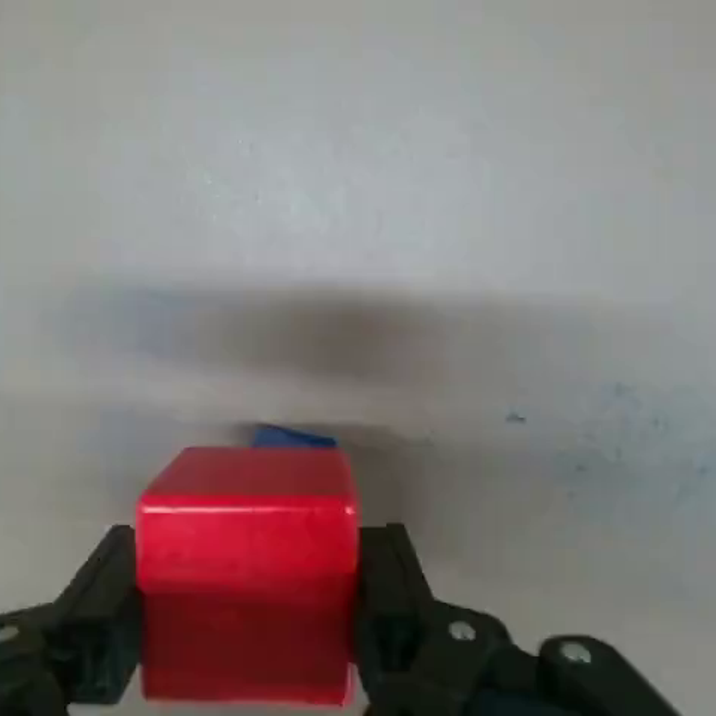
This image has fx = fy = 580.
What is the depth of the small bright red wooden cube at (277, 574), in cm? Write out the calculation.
Real size ≈ 4.5 cm
Edges: (138, 570), (355, 577)
Size in the image = √((355 − 138)² + (577 − 570)²) = 217 px
Distance from the camera = focal length × real size ÷ size in the image = 580 × 4.5 ÷ 217 = 12.0 cm
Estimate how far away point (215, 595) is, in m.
0.12
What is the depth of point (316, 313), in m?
0.22
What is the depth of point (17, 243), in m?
0.22
